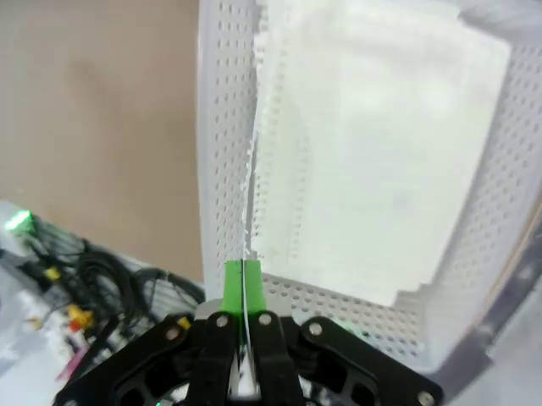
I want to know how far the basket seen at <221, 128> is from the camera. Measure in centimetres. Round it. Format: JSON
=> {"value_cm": 20}
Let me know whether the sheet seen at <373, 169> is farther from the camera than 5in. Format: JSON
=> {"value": true}
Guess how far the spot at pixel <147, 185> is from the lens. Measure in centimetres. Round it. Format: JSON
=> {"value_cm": 31}
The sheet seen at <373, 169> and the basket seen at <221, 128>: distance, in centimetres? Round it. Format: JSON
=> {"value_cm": 12}
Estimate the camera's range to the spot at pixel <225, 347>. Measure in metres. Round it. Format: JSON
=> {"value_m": 0.09}
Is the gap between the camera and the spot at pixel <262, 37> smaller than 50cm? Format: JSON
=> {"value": true}
